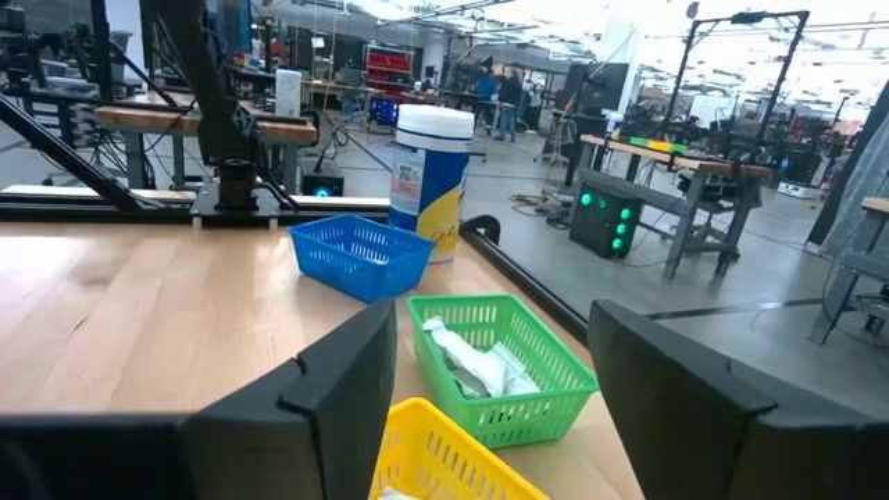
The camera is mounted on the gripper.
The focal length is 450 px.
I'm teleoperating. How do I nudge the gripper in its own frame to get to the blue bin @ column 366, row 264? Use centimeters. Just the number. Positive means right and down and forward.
(-10.2, +13.8, +37.8)
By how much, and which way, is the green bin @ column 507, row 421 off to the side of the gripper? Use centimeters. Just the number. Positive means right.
+3.5
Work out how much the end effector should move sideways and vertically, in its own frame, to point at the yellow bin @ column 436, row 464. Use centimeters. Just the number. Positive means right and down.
(-1.6, +16.0)
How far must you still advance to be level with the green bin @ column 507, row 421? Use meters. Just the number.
0.174
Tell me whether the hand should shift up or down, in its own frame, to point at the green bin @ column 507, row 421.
down
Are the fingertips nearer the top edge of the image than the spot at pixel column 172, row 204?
no
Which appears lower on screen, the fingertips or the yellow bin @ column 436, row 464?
the yellow bin @ column 436, row 464
